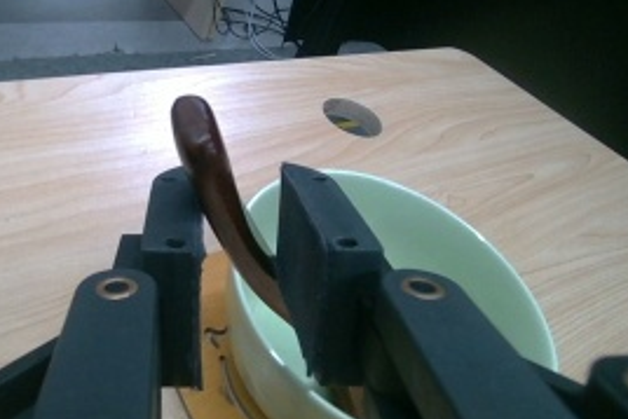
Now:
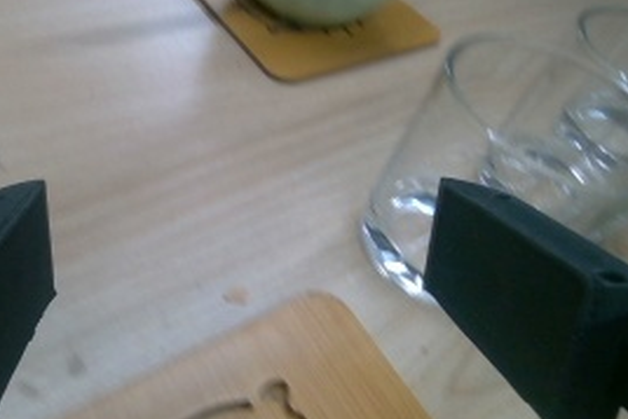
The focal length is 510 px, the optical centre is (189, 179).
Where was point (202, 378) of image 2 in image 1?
out of view
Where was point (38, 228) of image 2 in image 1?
on the gripper
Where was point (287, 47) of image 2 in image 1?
out of view
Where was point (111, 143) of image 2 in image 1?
out of view
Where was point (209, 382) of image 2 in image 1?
out of view
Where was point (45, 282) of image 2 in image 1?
on the gripper
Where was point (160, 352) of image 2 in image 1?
out of view
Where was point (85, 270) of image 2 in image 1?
out of view
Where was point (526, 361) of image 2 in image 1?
on the gripper
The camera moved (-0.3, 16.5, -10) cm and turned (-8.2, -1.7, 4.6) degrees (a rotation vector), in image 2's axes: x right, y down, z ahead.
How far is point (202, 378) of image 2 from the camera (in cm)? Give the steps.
Match in image 1: out of view, so can't triangulate
Depth ≈ 16.7 cm
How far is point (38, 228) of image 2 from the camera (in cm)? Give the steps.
Match in image 1: it moves with the camera, so can't triangulate
Depth ≈ 9.1 cm
